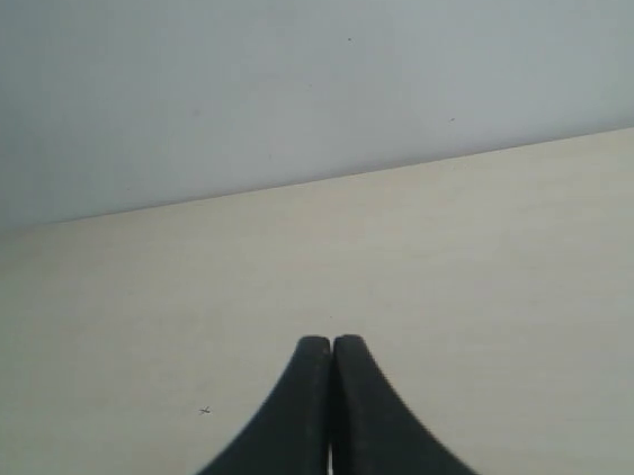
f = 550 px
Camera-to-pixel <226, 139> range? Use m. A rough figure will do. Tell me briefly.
0.73 m or so.
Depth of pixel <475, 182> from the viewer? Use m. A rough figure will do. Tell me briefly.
It's about 0.59 m away.
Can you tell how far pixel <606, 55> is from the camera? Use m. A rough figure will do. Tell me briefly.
About 0.55 m.
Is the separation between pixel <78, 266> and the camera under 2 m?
yes
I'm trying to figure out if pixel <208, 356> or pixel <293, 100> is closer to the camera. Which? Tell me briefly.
That would be pixel <208, 356>.
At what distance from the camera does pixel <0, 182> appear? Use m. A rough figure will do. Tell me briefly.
About 0.89 m.
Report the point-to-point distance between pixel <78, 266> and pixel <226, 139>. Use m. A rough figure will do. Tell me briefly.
I'd say 0.26 m.
